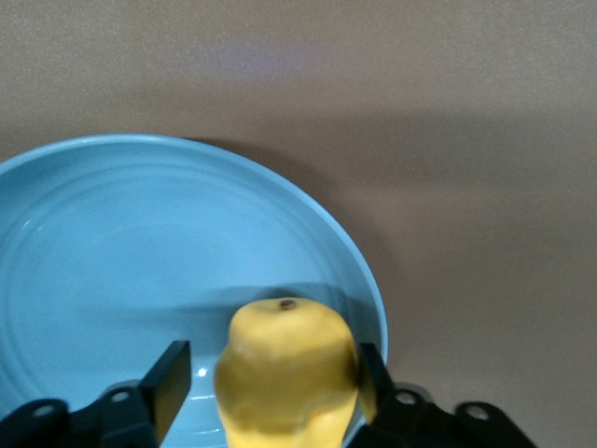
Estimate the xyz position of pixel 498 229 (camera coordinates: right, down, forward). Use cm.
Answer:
(9.4, 0.2, 17.1)

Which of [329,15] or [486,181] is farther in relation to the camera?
[486,181]

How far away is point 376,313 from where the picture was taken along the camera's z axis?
16.0 centimetres

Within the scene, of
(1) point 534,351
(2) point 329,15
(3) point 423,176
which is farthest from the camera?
(1) point 534,351

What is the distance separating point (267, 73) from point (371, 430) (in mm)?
128

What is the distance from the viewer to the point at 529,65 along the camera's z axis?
0.147 m

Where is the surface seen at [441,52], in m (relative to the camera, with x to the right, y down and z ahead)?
(0.057, -0.069, 0.144)

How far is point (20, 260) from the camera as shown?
158 mm

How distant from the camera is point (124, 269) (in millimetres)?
165

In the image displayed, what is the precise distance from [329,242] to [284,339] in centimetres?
4.5

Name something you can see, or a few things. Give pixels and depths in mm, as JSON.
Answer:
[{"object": "potato", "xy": [284, 365], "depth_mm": 136}, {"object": "plate", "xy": [141, 253], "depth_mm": 163}]

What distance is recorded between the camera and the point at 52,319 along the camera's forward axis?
170 millimetres

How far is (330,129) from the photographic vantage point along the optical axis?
152mm

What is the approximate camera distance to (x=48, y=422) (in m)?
0.098

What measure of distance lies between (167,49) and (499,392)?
24.2 cm

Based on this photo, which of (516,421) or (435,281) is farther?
(516,421)

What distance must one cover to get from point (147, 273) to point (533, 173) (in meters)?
0.182

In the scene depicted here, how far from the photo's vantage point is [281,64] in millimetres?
143
